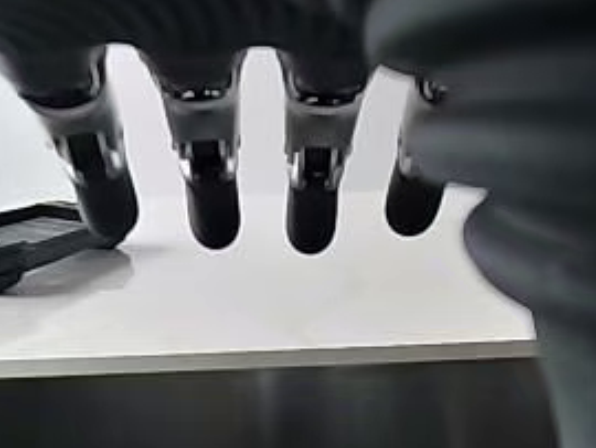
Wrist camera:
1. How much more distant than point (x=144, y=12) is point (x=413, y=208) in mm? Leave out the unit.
101
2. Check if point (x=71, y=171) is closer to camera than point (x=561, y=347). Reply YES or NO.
NO.
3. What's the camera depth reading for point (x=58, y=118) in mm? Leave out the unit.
141
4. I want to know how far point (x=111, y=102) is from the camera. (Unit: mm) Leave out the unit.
147
